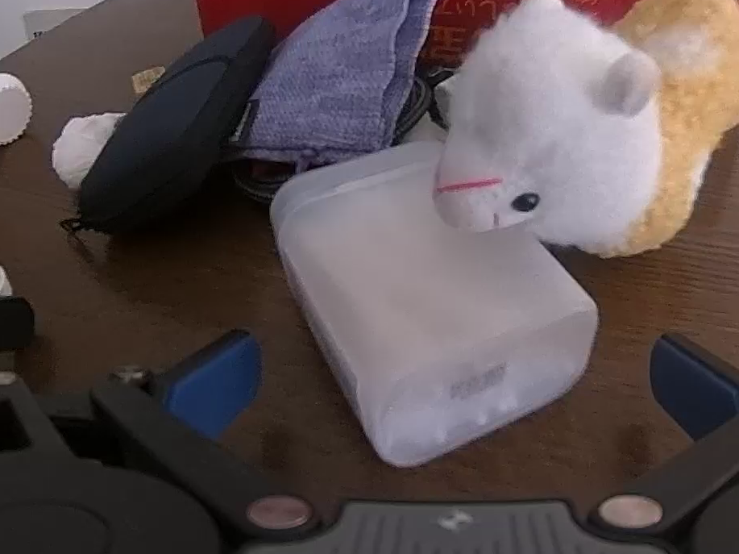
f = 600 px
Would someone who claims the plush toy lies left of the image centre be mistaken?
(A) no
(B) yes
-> (B)
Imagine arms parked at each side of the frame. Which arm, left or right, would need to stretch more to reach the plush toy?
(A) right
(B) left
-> (B)
